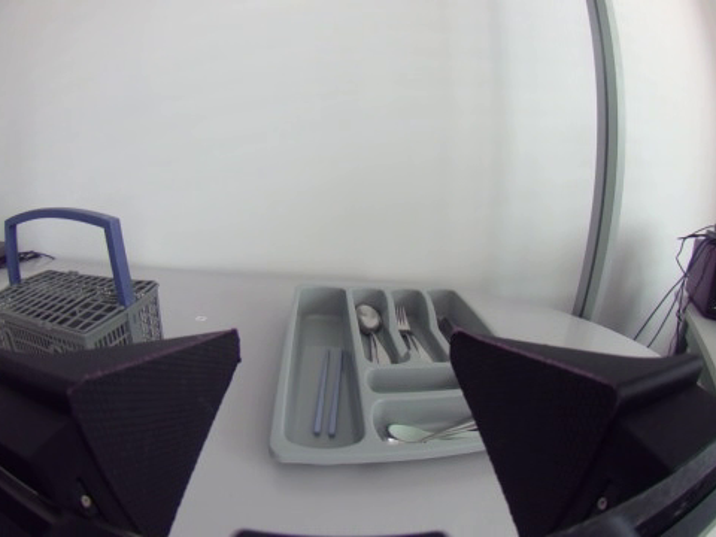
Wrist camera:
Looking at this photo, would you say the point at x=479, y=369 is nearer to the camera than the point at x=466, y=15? yes
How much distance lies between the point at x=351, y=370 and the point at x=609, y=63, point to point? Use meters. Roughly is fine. 0.77
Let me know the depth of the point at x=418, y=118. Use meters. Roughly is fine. 0.73
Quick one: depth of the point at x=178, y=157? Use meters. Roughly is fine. 0.73
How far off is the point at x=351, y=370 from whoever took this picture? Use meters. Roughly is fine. 0.40
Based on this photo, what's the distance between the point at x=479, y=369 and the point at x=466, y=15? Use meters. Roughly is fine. 0.91
